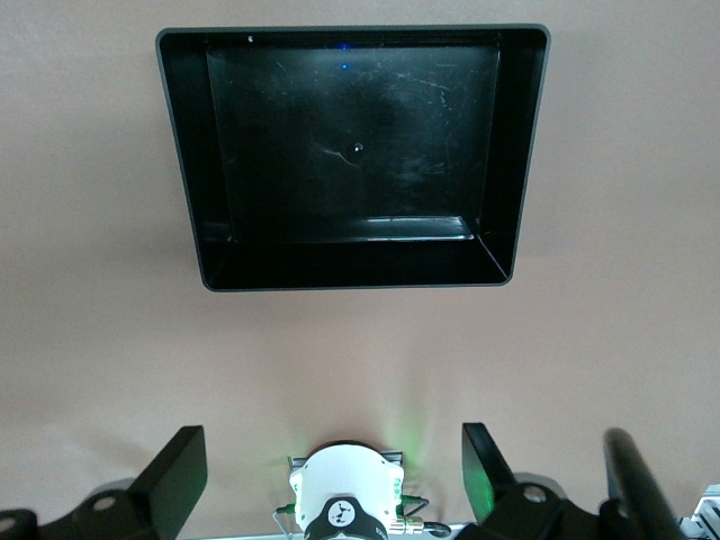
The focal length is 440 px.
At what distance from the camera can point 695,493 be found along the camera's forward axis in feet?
2.507

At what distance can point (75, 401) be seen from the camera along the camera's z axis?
650 mm

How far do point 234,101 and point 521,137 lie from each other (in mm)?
298

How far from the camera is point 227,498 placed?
2.486 ft

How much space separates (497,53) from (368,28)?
157 millimetres

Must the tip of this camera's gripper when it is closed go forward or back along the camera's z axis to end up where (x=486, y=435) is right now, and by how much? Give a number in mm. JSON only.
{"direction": "back", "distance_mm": 28}

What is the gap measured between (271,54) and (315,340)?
0.357 metres

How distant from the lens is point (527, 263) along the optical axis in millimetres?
551

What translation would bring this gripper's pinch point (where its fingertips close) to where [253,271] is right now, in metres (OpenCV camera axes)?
(-0.111, -0.060, 0.320)

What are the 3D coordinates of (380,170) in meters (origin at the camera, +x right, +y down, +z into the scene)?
(0.020, -0.116, 0.497)

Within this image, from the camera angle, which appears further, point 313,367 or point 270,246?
point 313,367

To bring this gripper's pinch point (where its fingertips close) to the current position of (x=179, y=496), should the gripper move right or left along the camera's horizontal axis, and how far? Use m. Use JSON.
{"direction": "left", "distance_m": 0.043}

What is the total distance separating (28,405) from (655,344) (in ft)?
3.043

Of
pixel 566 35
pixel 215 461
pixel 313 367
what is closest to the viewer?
pixel 566 35

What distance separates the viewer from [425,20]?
0.428 meters

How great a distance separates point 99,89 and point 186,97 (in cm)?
12.9

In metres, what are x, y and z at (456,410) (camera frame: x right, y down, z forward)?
(0.143, 0.212, 0.667)

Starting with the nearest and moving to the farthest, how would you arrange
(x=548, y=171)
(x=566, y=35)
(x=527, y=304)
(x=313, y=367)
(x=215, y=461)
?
(x=566, y=35) → (x=548, y=171) → (x=527, y=304) → (x=313, y=367) → (x=215, y=461)

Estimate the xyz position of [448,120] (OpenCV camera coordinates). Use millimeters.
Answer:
(93, -164, 472)

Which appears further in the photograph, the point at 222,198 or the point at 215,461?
the point at 215,461

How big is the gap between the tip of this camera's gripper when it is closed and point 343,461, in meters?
0.565

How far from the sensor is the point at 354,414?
668mm

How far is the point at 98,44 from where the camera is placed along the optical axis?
435 millimetres

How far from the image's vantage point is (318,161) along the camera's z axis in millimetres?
491

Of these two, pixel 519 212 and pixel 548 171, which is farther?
pixel 548 171

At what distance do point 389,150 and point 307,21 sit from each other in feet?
0.498

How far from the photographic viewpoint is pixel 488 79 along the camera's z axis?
453 mm
